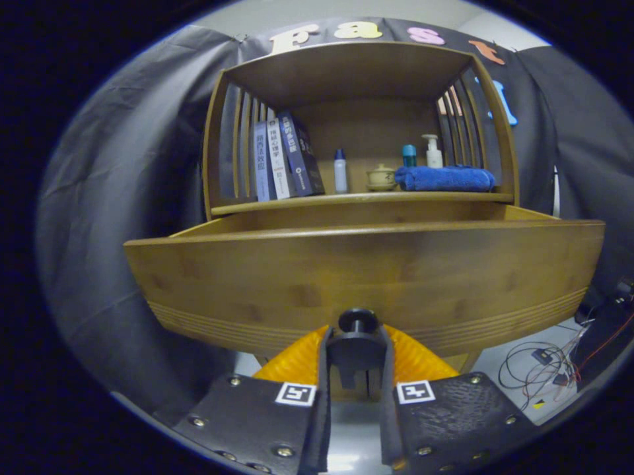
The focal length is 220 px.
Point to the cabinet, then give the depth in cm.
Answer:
(362, 119), 58.4 cm

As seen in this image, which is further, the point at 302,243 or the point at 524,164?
the point at 524,164

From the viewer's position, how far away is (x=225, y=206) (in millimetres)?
363

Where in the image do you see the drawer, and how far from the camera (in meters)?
(366, 278), 0.131 meters

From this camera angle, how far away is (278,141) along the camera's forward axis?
0.49m

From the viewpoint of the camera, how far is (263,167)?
20.16 inches

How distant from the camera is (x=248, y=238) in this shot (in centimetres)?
14.3

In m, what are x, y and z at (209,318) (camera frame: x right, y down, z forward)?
(-0.108, 0.085, 0.175)

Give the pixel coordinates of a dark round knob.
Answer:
[358,321]

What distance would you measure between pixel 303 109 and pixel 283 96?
0.11m

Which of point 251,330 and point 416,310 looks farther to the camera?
point 251,330

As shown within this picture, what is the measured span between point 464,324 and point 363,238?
11.4cm

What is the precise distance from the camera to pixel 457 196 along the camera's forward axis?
10.99 inches

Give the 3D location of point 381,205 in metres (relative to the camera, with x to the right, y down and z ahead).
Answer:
(0.112, -0.066, 0.366)

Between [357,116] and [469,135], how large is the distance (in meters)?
0.37

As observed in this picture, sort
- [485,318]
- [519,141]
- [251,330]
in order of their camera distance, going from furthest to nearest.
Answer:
1. [519,141]
2. [251,330]
3. [485,318]

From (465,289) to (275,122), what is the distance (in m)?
0.57

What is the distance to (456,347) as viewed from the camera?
13.0 centimetres

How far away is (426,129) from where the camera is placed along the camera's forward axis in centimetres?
54.4

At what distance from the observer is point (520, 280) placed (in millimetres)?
107
